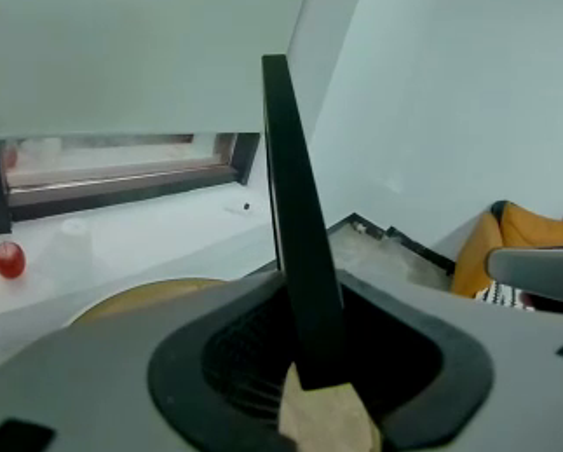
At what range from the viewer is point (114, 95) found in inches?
20.85

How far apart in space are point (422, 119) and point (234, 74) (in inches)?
51.36

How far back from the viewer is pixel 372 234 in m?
1.88

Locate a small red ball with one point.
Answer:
[7,259]

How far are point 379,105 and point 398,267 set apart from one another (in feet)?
3.39

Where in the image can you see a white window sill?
(124,220)

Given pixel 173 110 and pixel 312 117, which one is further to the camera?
pixel 312 117

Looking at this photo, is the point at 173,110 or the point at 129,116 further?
the point at 173,110

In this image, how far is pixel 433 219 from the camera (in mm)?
1668

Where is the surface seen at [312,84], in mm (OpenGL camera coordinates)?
(104, 491, -827)

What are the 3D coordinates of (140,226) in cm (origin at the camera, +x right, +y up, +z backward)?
(-43.2, -1.6, -79.4)

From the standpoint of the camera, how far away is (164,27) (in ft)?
1.63

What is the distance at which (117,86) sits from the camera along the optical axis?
0.52 metres

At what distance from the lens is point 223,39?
2.046 feet

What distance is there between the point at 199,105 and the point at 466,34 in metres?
1.63

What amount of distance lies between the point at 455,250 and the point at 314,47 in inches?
64.36

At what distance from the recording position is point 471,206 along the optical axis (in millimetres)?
1487

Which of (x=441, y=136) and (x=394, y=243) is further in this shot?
(x=394, y=243)

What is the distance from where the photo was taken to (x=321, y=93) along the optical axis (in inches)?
32.29
